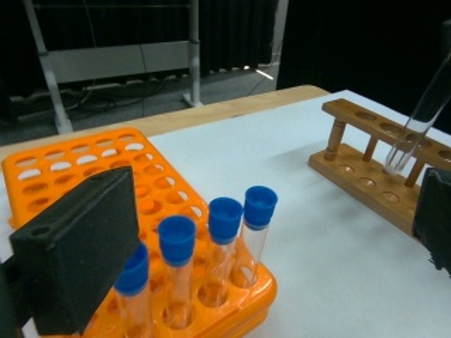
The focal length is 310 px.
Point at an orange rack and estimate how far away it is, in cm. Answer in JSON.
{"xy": [44, 171], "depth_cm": 26.2}
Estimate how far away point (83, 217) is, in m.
0.063
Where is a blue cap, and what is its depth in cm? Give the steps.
Location: (176, 228)
Endpoints: (176, 216), (176, 266)
Size in the image = 266 − 216 = 50 px
Actual size ≈ 2.2 cm
Depth = focal length × actual size / size in the image = 310 × 2.2 / 50 = 13.6 cm
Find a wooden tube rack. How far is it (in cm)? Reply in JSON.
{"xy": [386, 193], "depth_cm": 33.2}
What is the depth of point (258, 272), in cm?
19.7
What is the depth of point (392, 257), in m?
0.280
